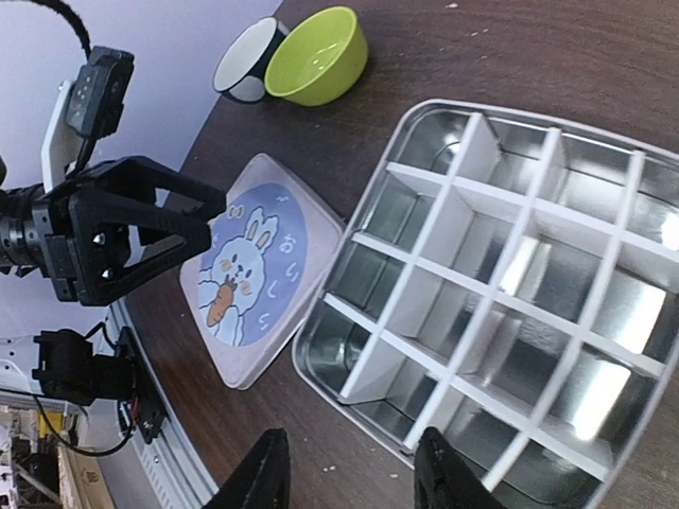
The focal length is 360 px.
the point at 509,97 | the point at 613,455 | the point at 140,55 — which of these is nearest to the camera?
the point at 613,455

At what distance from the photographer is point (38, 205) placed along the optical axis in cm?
14.3

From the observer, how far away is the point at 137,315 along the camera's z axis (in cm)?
49.0

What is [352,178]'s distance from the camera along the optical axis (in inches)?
11.61

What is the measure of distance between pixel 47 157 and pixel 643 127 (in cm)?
35.9

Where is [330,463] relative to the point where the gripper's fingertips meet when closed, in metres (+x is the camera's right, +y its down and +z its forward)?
(-0.012, 0.101, 0.141)

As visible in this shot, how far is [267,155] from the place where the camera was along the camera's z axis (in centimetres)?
36.4

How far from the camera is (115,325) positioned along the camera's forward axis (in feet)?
1.774

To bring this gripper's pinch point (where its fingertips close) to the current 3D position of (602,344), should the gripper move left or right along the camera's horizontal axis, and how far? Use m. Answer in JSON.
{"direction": "right", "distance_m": 0.104}

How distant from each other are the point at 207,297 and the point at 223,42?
44.7 centimetres

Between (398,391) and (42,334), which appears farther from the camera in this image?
(42,334)

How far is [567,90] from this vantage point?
7.87 inches

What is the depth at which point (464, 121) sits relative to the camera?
197 mm

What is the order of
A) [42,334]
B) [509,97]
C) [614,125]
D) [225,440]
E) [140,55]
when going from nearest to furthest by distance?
[614,125]
[509,97]
[225,440]
[42,334]
[140,55]

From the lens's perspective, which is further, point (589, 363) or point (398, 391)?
point (398, 391)

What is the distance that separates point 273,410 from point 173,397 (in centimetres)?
17.9

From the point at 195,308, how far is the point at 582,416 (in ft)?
1.192

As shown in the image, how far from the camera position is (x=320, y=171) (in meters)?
0.321

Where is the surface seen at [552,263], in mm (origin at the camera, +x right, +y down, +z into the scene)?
(118, 7, 182)

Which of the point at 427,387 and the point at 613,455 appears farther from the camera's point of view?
the point at 427,387

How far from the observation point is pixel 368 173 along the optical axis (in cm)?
28.6

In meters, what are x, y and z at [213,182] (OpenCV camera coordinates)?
(-0.169, -0.089, 0.438)

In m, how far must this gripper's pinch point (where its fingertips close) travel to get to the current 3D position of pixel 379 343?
0.094

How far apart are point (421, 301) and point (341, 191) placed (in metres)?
0.133

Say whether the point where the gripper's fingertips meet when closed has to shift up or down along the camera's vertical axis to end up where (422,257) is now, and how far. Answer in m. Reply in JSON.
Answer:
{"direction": "up", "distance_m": 0.052}

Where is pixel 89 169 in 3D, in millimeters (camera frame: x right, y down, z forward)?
(-168, -55, 193)

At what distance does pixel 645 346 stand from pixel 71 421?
1024mm
